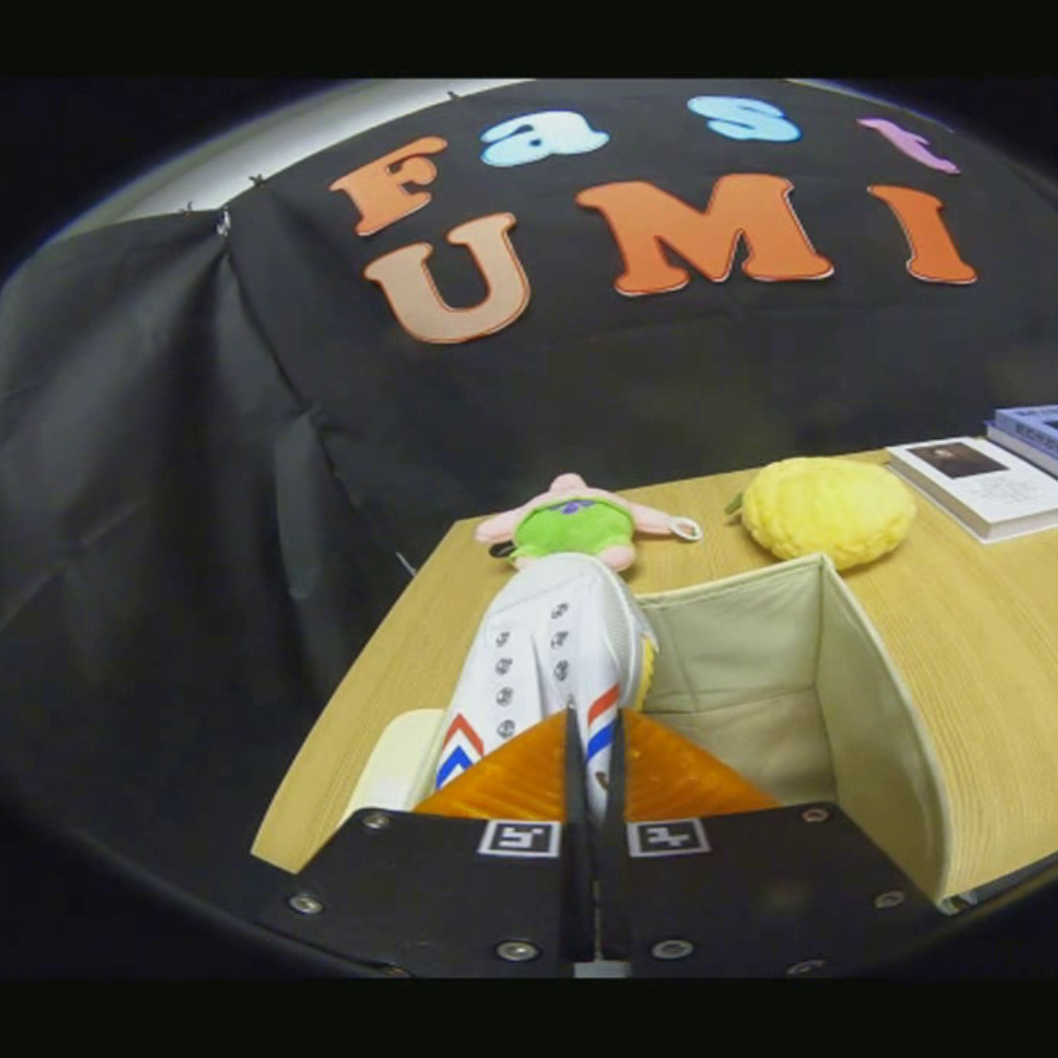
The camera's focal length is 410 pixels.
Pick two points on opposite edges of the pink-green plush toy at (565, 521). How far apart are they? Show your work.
Actual size: about 25.0 cm
Opposite edges: (487, 519), (699, 525)
Apparent size = sqrt((699 - 487)^2 + (525 - 519)^2) = 212 px
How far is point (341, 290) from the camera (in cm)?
54.9
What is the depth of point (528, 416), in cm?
64.7
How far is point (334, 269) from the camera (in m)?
0.528
